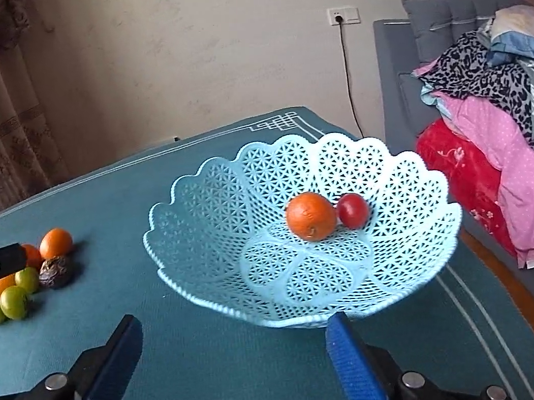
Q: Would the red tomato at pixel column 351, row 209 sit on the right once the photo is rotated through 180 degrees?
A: no
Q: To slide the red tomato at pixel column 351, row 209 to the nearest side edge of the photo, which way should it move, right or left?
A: right
